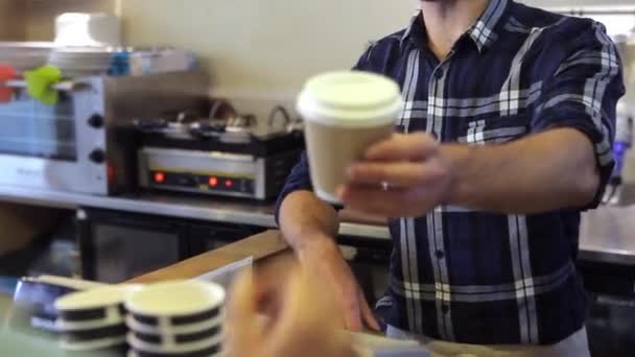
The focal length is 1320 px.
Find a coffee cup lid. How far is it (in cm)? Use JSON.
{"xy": [350, 99], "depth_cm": 113.3}
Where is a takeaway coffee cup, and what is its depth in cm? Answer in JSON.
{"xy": [345, 122], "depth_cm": 113.4}
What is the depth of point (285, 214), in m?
1.63
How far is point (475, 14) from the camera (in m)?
1.61
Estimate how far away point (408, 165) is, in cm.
118.2
